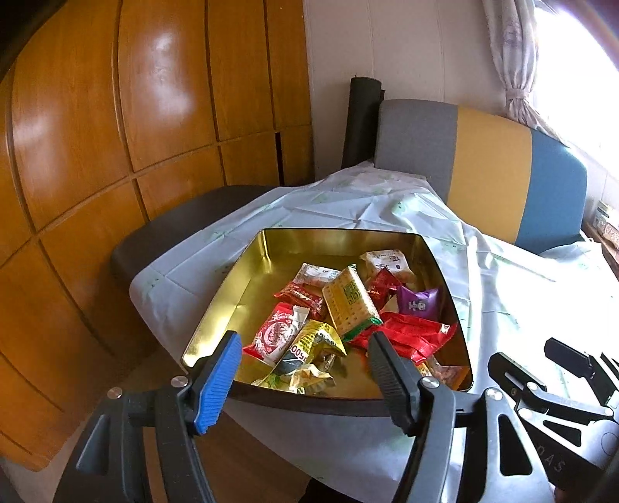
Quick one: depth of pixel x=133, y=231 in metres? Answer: Approximately 0.614 m
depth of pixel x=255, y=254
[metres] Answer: Approximately 0.387 m
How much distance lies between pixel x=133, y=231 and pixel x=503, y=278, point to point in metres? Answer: Approximately 0.966 m
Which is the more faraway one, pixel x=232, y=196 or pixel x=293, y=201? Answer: Pixel x=232, y=196
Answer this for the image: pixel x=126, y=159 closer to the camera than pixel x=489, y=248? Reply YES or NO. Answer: NO
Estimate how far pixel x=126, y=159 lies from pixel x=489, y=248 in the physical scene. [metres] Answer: Approximately 1.005 m
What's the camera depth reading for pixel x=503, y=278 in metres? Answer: Approximately 0.321 m
